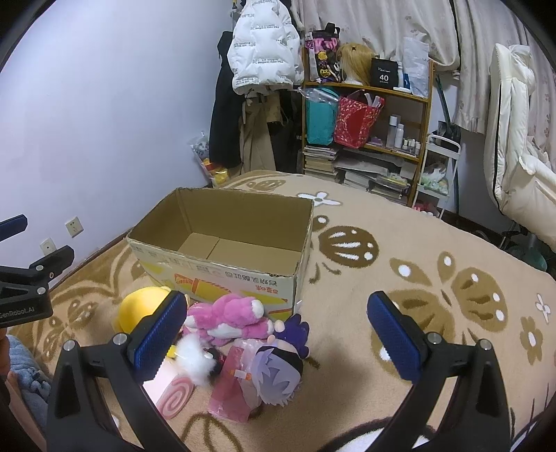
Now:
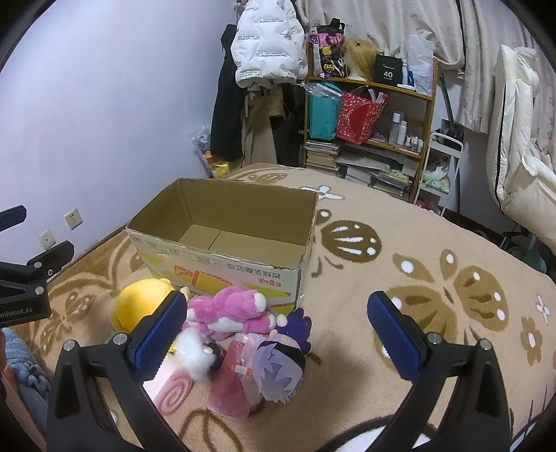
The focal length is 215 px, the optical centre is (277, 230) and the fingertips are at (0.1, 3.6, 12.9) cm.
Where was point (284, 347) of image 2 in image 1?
[281, 352]
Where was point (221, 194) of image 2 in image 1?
[219, 203]
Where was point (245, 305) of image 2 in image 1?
[243, 311]
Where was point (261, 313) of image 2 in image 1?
[259, 319]
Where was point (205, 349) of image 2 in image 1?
[205, 355]
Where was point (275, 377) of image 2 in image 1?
[273, 381]
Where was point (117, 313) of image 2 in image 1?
[119, 320]
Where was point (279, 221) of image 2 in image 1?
[276, 229]
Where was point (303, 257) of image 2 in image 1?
[299, 264]
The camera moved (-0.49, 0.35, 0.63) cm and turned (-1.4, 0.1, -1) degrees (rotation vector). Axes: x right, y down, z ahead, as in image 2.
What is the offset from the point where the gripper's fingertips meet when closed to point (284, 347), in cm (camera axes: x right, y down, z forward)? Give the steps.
In image 1: (281, 352)
Lens distortion: too large to triangulate
Depth by eye ≈ 18.4 cm
Right of the camera ≈ 0.6 cm
Down from the camera ≈ 11.2 cm
Offset = (right, down, depth) − fingertips = (0.6, 11.2, 18.4) − (0.1, 3.6, 12.9) = (0.5, 7.6, 5.5) cm
Between the fingers? no
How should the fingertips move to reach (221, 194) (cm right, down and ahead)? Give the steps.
In image 1: (219, 203)
Lens distortion: small
Without the rotation = (219, 203) rotated by (1.4, -0.1, 1) degrees = (219, 197)
Parallax in y = 197 − 194 = 3 px, too small to triangulate
Depth by eye ≈ 34.4 cm
Right of the camera ≈ -9.3 cm
Down from the camera ≈ -6.0 cm
Offset = (right, down, depth) − fingertips = (-9.3, -6.0, 34.4) − (0.1, 3.6, 12.9) = (-9.4, -9.6, 21.5) cm
Between the fingers? no
